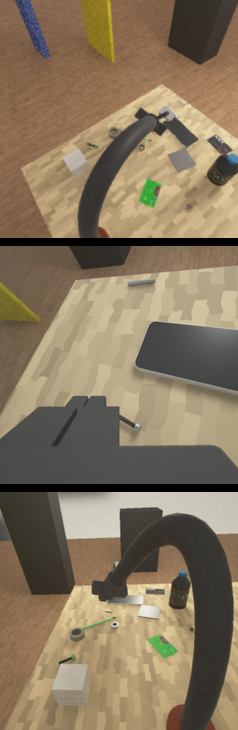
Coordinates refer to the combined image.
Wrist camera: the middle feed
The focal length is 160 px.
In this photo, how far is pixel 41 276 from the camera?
1950 millimetres

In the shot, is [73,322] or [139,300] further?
[73,322]

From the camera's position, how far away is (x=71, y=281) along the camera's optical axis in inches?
65.95

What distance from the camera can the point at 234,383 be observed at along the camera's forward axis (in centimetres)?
14.4

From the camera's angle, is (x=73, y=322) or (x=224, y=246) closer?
(x=73, y=322)

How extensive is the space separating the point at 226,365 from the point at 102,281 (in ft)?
0.841

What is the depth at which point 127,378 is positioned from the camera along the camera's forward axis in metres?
0.192

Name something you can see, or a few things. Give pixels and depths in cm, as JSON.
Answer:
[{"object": "bolt", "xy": [132, 424], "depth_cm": 16.1}, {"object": "phone", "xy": [212, 358], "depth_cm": 16.1}]

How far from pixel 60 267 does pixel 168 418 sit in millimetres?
2255

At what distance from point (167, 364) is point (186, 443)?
8.0 cm

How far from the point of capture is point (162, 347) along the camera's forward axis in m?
0.185

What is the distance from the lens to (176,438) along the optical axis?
0.487 ft

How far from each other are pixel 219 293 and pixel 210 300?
0.017 m

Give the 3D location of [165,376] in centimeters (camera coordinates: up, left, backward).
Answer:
(-1.3, -5.2, -17.2)

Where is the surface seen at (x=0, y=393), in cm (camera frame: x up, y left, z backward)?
(-21.8, 92.7, -127.5)

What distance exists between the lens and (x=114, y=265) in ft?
5.057

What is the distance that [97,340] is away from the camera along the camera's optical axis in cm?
23.5
